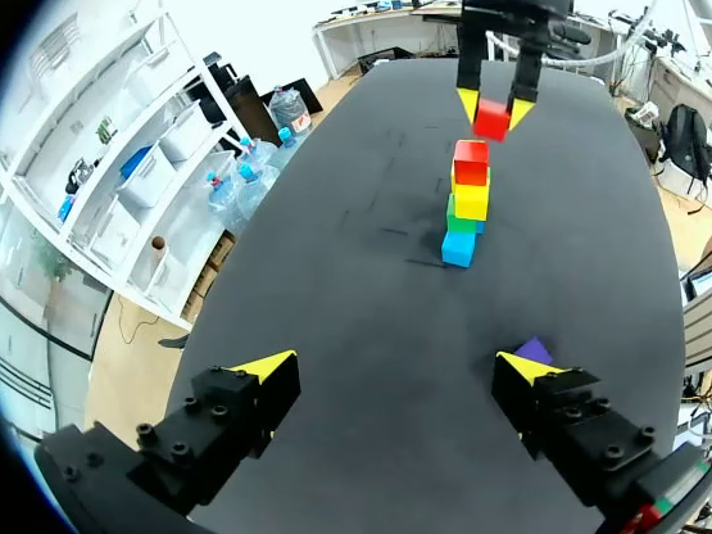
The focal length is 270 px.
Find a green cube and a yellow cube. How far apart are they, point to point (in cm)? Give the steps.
Green cube: at (457, 225), depth ≈ 27.3 cm
Yellow cube: at (468, 197), depth ≈ 23.4 cm
Difference across the image ≈ 2.2 cm
Depth difference = 27.3 - 23.4 = 3.9 cm
Distance = √(difference across the image² + depth difference²) = √(2.2² + 3.9²) = 4.5 cm
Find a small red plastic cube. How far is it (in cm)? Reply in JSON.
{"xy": [491, 120], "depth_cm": 21.2}
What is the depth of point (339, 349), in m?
0.277
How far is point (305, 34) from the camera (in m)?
1.934
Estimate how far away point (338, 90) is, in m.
2.294
